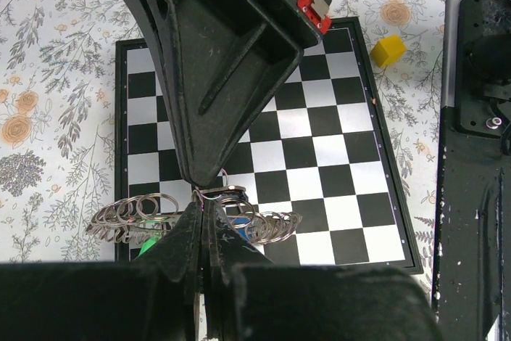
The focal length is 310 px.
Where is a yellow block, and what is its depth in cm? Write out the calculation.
Position in the image: (388, 51)
Edges: (381, 39), (395, 62)
Size in the image = sqrt((395 - 381)^2 + (62 - 39)^2) = 27 px
Actual size ≈ 3.4 cm
Distance = focal length * actual size / size in the image = 310 * 3.4 / 27 = 39.0 cm
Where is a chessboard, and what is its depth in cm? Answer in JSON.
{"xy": [324, 152], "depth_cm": 35.1}
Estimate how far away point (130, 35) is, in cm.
43.3
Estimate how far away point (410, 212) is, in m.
0.349
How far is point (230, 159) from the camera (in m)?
0.355
